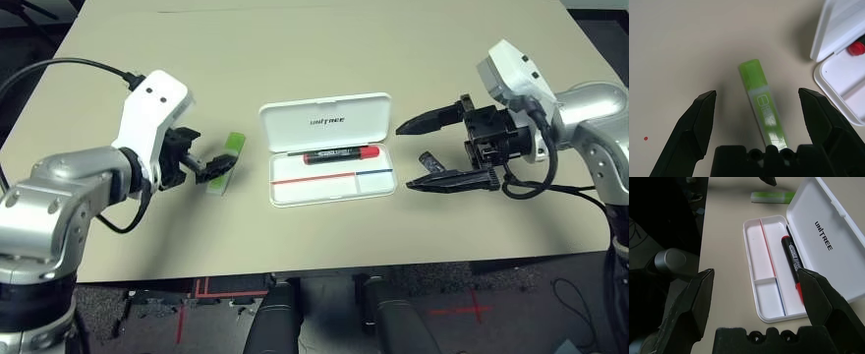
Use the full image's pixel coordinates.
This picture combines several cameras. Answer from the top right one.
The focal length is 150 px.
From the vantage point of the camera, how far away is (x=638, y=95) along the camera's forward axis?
171 mm

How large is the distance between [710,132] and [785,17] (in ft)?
0.55

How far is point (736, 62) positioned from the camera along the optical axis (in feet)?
0.58

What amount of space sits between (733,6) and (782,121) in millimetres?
159

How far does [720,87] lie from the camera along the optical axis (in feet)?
0.56

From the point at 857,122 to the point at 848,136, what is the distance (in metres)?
0.11

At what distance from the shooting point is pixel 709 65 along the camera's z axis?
0.18 metres

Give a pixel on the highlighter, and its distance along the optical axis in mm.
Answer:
[763, 105], 159 mm

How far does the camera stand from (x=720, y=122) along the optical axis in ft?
0.54

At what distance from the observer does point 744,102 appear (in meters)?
0.17

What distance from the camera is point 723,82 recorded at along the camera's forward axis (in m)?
0.17

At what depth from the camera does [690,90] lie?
17.2 cm

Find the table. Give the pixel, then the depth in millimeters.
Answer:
[677,48], 182 millimeters

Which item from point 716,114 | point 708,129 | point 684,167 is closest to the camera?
point 684,167

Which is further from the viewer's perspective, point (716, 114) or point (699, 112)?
point (716, 114)

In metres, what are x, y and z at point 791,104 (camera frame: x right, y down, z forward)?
(0.051, 0.018, 0.169)

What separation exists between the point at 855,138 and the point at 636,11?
0.26m

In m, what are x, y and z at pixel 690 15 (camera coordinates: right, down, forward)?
(-0.075, -0.096, 0.189)

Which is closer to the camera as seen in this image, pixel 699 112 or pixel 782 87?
pixel 699 112
